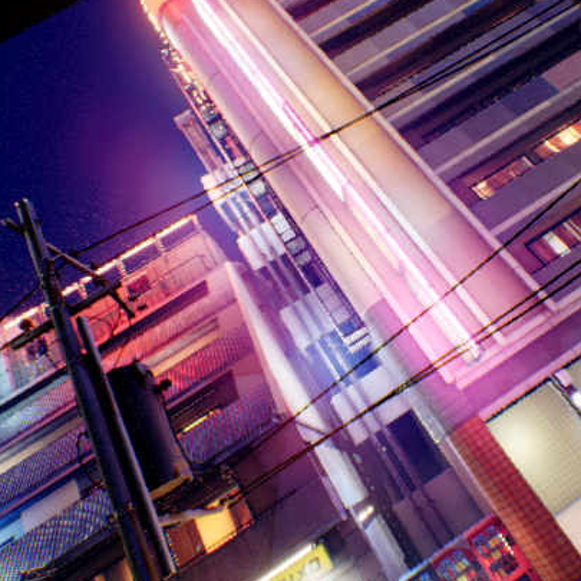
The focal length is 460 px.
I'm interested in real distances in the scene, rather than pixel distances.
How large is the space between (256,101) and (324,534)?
16710mm

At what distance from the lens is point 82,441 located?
59.4ft

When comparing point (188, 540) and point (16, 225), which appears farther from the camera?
point (188, 540)

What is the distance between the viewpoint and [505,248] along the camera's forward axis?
16054 millimetres

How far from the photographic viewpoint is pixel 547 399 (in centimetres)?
1974

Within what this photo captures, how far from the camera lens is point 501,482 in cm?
1276

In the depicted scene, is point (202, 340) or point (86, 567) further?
point (202, 340)

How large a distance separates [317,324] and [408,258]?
7248mm

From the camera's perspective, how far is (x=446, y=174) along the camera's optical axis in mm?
16214

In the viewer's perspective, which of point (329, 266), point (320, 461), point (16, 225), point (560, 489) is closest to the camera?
point (16, 225)

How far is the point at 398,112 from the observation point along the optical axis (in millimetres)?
17676

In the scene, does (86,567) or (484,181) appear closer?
(86,567)

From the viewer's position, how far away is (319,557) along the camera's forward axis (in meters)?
13.3

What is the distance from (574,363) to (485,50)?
1423 cm

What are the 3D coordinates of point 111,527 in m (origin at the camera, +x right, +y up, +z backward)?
(-5.06, -6.70, -14.26)

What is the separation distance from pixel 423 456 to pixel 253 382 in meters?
13.0

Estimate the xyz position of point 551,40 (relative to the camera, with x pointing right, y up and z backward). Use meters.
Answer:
(11.48, 11.00, -18.46)

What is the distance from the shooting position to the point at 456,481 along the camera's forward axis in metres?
17.4

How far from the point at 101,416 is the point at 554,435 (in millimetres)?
19788

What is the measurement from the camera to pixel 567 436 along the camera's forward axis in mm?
19088

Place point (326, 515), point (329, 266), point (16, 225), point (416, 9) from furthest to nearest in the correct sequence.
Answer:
point (416, 9)
point (329, 266)
point (326, 515)
point (16, 225)

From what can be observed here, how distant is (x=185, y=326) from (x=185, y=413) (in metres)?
4.12

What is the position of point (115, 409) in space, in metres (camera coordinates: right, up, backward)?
(-1.99, -1.34, -5.64)
